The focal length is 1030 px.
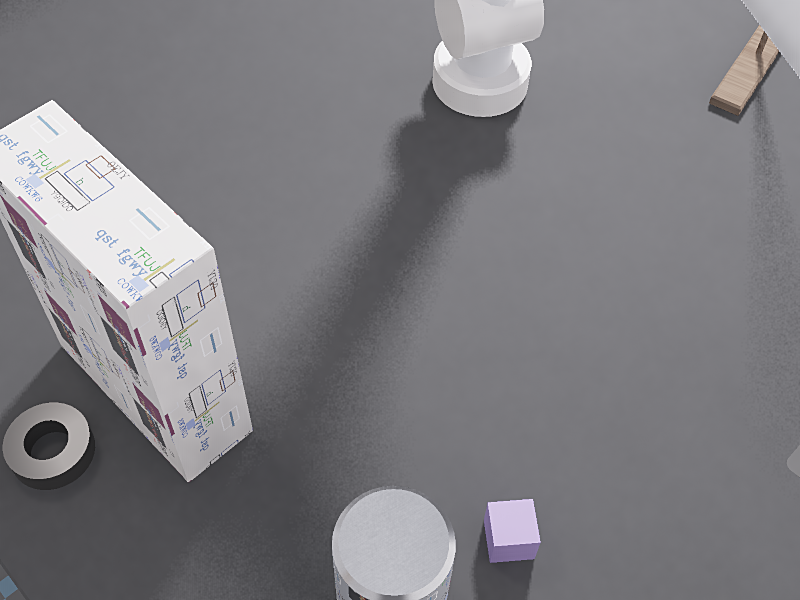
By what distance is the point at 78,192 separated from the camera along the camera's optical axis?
604 millimetres

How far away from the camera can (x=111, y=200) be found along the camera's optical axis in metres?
0.601

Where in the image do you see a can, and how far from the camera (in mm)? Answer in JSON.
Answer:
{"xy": [393, 547], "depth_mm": 609}

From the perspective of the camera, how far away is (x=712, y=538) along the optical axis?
0.731 metres

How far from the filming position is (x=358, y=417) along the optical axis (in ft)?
2.560

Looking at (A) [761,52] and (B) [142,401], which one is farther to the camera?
(A) [761,52]

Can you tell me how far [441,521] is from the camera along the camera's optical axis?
61.8cm

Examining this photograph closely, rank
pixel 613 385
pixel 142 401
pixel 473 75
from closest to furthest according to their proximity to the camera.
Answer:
pixel 142 401 < pixel 613 385 < pixel 473 75

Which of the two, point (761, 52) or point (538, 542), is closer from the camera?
point (538, 542)

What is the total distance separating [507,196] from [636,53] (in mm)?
231

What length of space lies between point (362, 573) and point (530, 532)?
0.148 m

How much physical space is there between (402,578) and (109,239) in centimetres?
25.8

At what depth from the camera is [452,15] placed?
890mm

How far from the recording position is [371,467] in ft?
2.484

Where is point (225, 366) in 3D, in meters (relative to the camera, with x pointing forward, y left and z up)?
(0.679, 0.115, -0.044)

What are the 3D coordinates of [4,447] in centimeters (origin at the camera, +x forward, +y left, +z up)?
(74.0, 28.5, -10.6)

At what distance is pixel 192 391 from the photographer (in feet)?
2.192

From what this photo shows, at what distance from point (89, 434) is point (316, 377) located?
173mm

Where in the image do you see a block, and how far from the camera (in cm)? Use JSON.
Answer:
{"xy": [511, 530], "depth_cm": 69.9}
